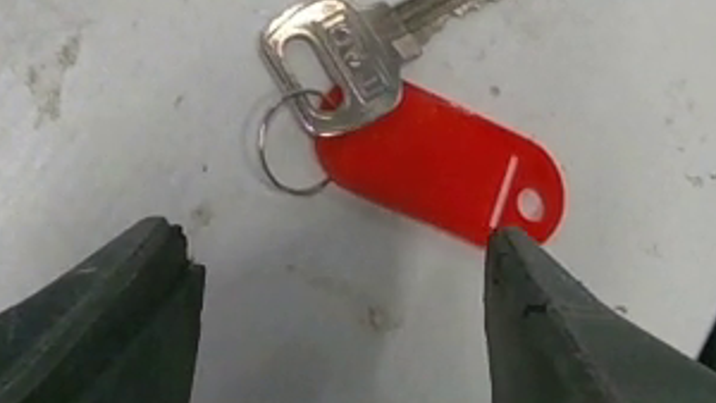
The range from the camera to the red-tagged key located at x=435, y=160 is 18.5 cm.
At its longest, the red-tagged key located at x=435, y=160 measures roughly 4.0 cm.
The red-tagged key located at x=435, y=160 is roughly 2.2 cm across.
